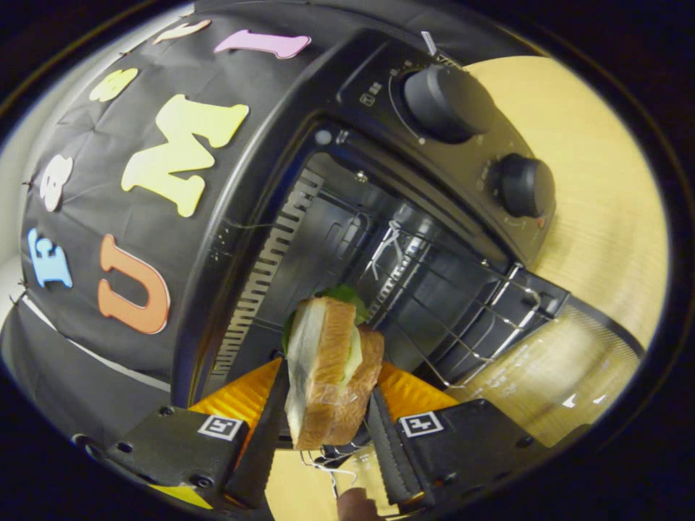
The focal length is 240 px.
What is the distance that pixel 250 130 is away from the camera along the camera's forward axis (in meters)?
0.43

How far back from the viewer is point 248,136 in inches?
17.09

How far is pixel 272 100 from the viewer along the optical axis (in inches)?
16.38

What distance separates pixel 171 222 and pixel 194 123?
0.30 metres

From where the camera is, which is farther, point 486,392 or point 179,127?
point 179,127

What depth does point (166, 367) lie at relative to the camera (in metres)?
0.53

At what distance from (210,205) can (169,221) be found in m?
0.12

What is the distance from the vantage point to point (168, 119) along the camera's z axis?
1.226ft

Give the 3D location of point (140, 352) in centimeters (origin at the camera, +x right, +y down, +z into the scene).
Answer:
(-66.6, 33.9, 49.1)

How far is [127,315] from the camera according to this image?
46.2 centimetres

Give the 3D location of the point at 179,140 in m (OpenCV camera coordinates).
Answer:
(-0.405, -0.355, 0.402)

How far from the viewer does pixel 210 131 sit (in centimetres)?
41.3

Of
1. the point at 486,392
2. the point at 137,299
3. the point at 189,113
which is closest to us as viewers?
the point at 486,392

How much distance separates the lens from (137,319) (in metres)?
0.47

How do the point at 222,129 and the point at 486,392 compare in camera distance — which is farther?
the point at 222,129

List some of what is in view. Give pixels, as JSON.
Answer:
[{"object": "black toaster oven", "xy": [362, 130]}, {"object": "wire rack", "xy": [470, 318]}, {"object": "lowered glass door", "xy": [550, 369]}, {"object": "light wooden table", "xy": [586, 181]}]

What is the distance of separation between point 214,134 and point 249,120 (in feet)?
0.30

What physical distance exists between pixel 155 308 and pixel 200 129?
0.56 meters
